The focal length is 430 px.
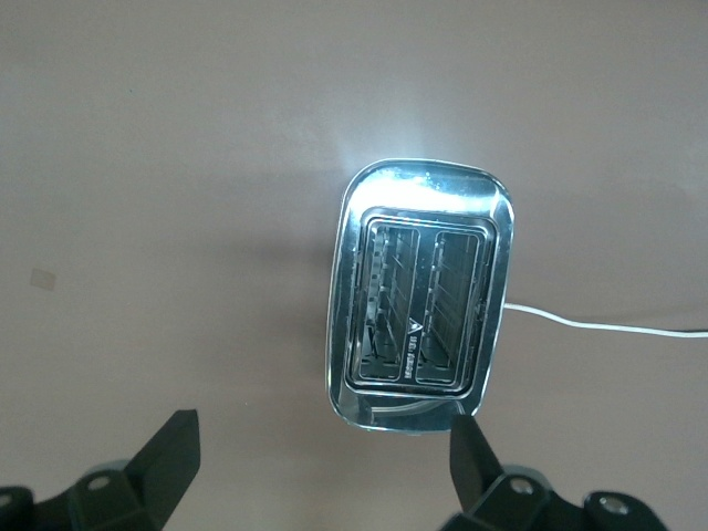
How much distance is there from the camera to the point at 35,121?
50.9 cm

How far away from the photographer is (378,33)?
20.10 inches

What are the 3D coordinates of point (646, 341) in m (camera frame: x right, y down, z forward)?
(0.407, 0.104, 0.596)

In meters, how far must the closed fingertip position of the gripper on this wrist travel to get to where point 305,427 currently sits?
0.47

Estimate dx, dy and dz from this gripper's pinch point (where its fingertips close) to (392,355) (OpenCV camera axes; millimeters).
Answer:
(43, 22, 233)

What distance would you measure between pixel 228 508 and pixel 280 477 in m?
0.09

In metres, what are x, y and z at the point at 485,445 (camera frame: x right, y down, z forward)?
(0.038, 0.052, 0.125)

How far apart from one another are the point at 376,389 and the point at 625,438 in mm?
460

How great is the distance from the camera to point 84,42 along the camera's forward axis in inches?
19.57

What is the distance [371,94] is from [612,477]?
0.65 m

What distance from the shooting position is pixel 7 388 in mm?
563

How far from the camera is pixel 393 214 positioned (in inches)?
14.34

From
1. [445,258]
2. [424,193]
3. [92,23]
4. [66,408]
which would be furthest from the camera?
[66,408]

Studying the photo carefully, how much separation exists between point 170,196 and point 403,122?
0.995 feet

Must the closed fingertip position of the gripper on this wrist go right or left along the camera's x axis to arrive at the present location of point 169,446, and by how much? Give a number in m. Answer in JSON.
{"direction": "left", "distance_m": 0.045}

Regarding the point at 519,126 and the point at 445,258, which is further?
the point at 519,126

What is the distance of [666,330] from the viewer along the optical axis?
1.949 feet

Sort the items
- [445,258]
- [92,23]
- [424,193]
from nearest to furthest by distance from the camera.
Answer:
[424,193] < [445,258] < [92,23]

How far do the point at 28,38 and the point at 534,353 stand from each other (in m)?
0.74

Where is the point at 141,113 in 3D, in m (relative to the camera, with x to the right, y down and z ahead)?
(-0.261, -0.186, 0.513)

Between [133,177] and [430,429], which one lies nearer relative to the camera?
[430,429]

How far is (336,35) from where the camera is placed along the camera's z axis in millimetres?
509

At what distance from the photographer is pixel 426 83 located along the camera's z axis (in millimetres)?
523

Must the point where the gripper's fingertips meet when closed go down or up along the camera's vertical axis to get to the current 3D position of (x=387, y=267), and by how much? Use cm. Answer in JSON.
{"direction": "up", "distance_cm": 6.0}

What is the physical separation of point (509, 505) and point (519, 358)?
0.53 meters

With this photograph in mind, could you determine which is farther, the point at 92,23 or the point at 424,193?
the point at 92,23

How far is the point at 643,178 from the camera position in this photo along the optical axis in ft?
1.82
